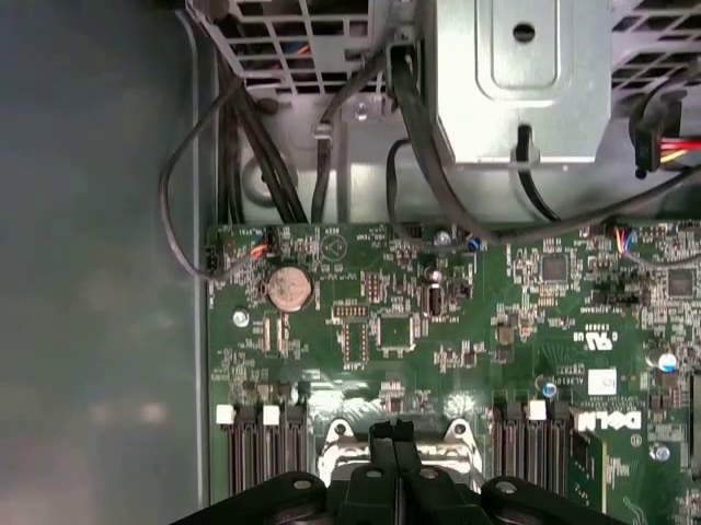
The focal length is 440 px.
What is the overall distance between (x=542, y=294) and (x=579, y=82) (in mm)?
107

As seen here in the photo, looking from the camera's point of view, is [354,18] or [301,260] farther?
[301,260]

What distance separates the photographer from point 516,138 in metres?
0.120

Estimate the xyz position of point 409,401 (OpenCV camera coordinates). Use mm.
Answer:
(28, 61, 203)

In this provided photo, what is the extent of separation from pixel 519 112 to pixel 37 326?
0.135m

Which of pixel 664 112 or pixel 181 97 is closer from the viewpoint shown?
pixel 664 112

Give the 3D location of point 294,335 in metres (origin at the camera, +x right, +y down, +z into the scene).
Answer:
(-0.025, 0.030, 0.204)

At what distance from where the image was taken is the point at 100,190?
126 millimetres

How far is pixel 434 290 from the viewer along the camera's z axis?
0.190m

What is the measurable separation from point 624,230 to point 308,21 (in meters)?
0.151

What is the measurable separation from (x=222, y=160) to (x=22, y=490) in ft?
0.526

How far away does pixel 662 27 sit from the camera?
0.150 metres

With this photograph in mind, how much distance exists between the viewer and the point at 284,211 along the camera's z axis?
21.3 centimetres

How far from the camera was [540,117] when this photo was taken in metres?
0.119

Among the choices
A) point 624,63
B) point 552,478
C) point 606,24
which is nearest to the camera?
point 606,24

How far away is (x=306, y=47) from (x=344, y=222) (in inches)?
3.24

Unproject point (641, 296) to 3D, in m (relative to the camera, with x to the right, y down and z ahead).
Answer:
(0.135, 0.012, 0.198)

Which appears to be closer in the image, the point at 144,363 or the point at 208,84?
the point at 144,363

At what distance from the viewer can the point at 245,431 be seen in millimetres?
199

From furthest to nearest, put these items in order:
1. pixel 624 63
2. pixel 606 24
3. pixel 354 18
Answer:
1. pixel 624 63
2. pixel 354 18
3. pixel 606 24

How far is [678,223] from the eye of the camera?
0.652 ft

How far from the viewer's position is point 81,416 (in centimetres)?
11.7

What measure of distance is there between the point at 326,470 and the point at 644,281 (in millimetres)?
170
